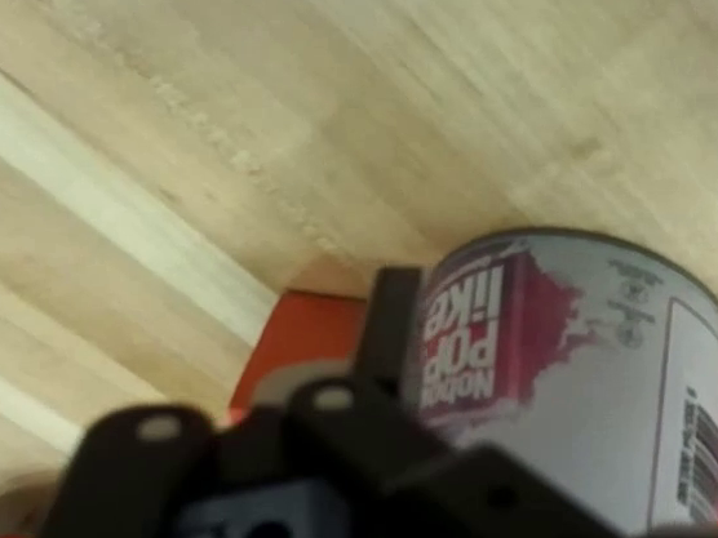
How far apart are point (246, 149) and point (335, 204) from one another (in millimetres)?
24

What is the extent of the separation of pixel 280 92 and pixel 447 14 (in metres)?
0.046

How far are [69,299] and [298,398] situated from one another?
0.681 feet

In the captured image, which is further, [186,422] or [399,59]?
[399,59]

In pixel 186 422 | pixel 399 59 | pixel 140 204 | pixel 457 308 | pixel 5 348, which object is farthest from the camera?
pixel 5 348

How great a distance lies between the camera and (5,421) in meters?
0.401

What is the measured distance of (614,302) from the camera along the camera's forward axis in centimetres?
19.8

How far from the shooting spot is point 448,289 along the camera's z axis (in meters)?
0.221

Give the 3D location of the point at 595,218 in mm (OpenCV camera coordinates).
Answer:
(52, -11, 203)

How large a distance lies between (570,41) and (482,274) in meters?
0.063

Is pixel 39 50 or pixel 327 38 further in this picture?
pixel 39 50

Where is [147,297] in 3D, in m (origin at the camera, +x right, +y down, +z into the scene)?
(-0.060, 0.008, 0.291)

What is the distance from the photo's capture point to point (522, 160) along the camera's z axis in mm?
197

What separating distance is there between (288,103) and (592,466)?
0.098m

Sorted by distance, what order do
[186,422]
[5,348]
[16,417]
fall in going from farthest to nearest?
[16,417] > [5,348] > [186,422]

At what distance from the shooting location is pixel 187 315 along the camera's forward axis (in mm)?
292

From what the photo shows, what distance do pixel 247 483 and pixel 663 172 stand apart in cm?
11.2

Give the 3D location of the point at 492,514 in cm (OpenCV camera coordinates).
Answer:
(1.3, 2.3, 8.9)

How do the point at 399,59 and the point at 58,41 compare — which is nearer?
the point at 399,59

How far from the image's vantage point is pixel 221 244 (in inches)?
10.12

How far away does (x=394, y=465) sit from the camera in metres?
0.102

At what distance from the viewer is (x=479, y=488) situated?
0.092 metres

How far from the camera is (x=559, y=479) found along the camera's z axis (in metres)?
0.179
